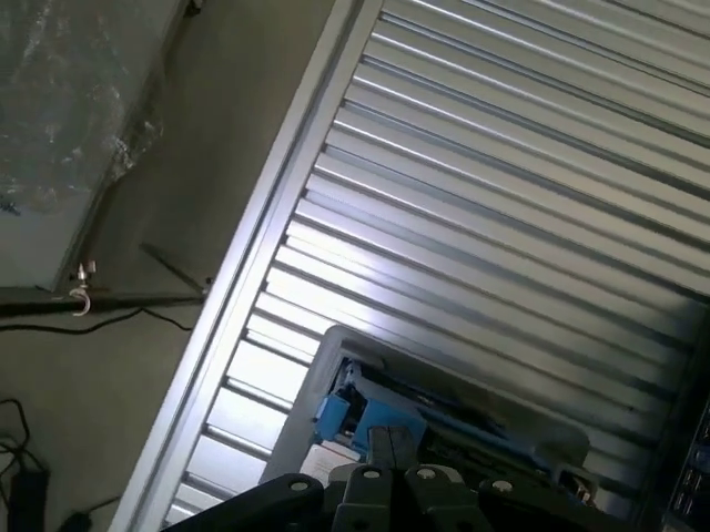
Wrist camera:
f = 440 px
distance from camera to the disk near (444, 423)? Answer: 20.0 cm or so.
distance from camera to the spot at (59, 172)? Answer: 102.7 cm or so.
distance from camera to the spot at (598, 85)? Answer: 34.6 cm or so.
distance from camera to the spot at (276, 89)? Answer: 121.6 cm or so.
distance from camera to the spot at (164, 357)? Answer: 116.0 cm or so.
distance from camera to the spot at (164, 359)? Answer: 116.0 cm or so.
